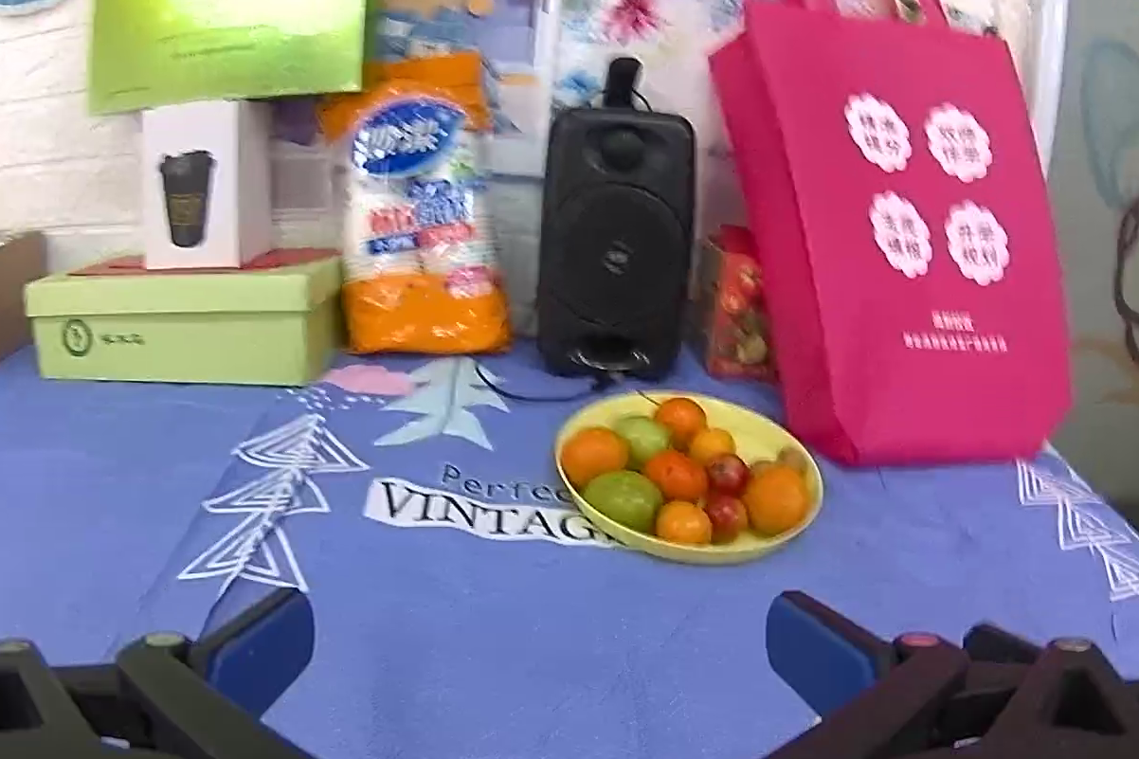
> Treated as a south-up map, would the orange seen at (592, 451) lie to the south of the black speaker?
no
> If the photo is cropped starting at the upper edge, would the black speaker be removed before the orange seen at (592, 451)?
yes
